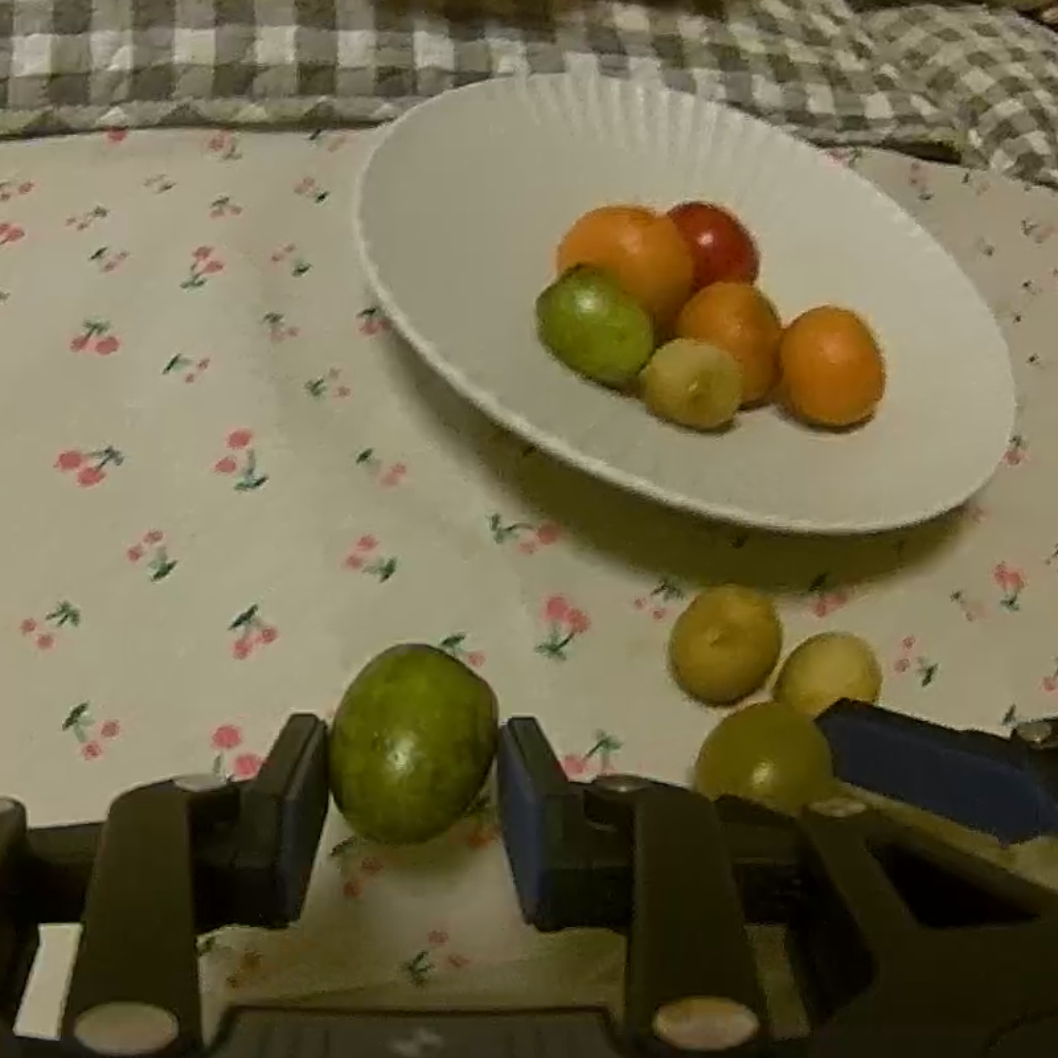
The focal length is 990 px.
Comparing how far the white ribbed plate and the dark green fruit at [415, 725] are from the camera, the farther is the white ribbed plate.
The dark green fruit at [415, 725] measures 25 millimetres across.
